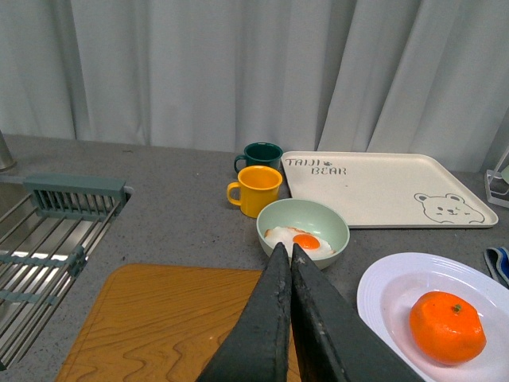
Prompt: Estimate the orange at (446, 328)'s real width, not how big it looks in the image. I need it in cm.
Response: 7.0 cm

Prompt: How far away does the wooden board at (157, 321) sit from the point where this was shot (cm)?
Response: 36.8 cm

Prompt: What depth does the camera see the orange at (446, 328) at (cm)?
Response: 33.2 cm

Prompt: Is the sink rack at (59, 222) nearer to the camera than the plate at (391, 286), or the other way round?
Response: the plate

